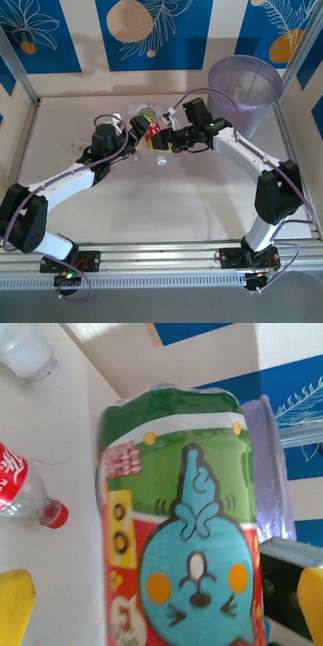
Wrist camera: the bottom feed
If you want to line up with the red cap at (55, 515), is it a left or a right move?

From what I can see, left.

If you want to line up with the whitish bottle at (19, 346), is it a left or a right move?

From what I can see, left.

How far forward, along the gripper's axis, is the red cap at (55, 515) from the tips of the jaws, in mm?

Close to 175 mm.

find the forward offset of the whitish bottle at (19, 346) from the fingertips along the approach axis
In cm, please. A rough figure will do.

That'd be 22 cm.

